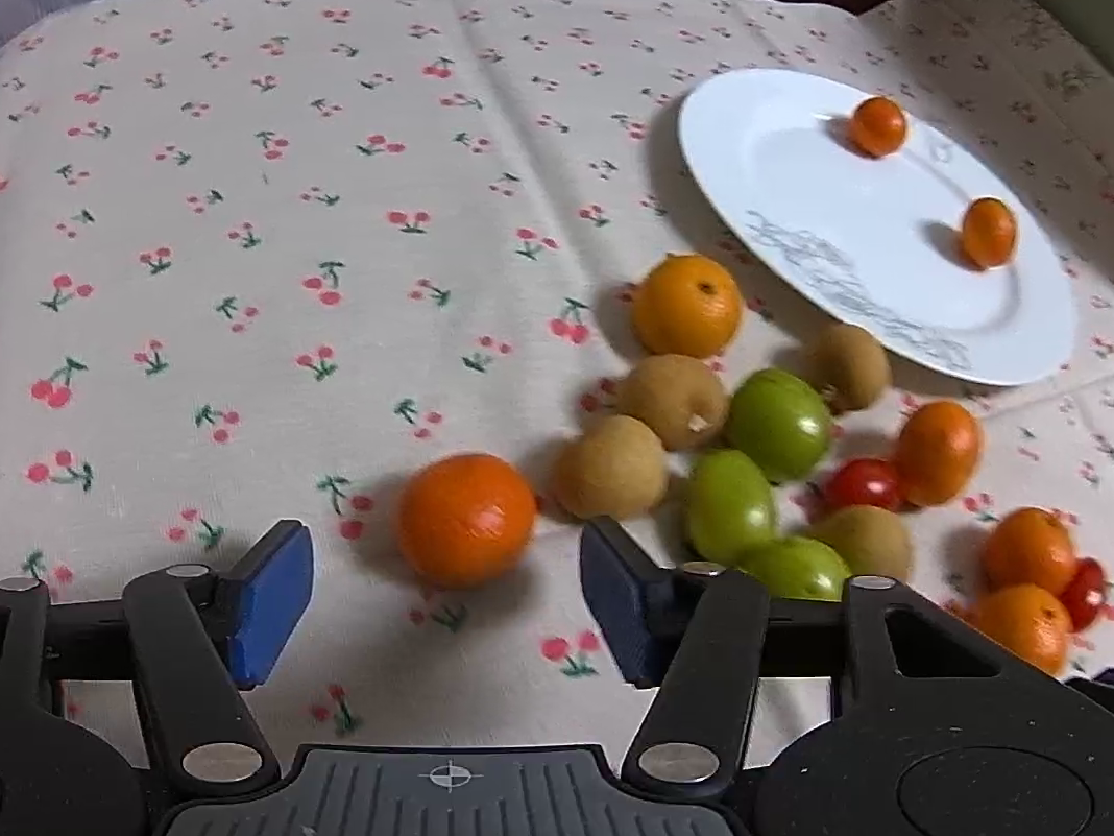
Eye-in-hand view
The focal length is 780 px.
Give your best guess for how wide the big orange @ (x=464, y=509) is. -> 3.3 centimetres or so.
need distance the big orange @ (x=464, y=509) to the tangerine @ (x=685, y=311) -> They're about 9.7 centimetres apart.
